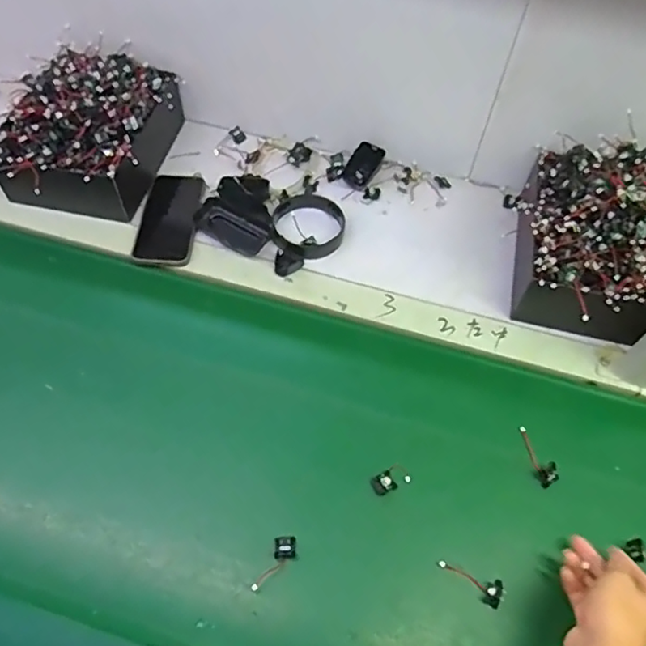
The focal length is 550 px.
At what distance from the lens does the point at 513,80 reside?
0.70 meters

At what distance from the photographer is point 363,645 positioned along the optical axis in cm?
52.2

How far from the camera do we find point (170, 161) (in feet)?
2.74

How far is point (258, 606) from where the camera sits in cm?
52.6

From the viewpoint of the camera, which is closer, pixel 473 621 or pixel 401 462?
pixel 473 621

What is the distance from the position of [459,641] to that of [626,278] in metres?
0.42

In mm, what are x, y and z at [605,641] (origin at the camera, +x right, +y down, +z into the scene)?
(209, 236, 411)

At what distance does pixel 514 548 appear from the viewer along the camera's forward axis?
0.56m

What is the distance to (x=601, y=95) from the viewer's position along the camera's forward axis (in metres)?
0.69

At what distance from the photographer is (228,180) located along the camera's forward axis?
78.3cm

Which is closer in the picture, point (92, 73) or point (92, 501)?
point (92, 501)

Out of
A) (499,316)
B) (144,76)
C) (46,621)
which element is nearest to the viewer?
(46,621)

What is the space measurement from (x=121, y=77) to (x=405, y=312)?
51.1 centimetres

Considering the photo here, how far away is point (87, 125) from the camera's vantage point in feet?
2.40

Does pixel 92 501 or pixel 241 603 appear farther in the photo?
pixel 92 501

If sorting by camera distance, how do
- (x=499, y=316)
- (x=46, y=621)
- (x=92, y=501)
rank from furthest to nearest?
(x=499, y=316) > (x=92, y=501) > (x=46, y=621)

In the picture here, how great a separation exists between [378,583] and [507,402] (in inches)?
9.79

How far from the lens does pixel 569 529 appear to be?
1.868ft

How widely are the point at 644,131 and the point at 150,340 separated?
673 millimetres

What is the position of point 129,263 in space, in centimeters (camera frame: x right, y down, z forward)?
(-25.4, -7.8, 72.9)

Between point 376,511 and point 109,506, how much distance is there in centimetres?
27.9

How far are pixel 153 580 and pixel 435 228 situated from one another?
0.57 meters

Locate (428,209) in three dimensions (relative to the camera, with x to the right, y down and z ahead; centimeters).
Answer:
(15.5, -16.7, 81.5)
